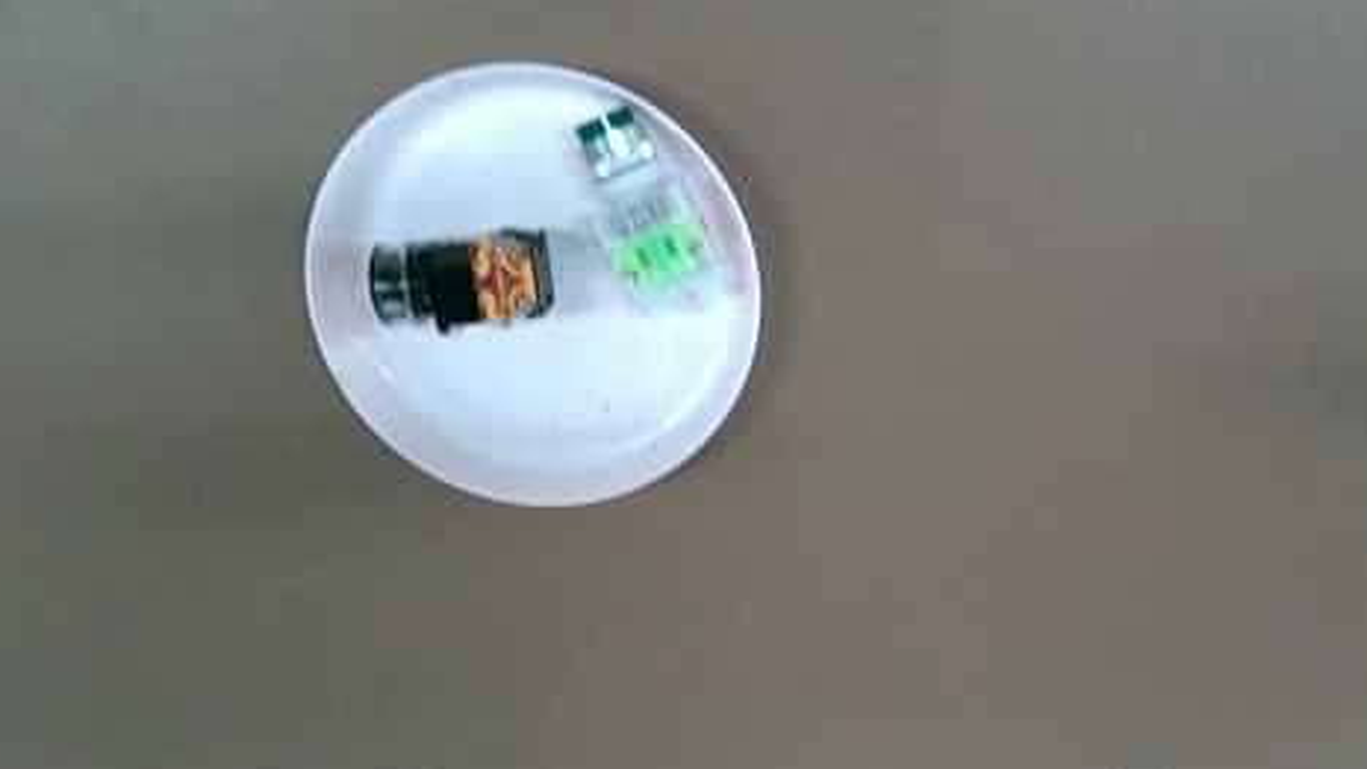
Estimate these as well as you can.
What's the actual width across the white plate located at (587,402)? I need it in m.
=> About 0.18m.
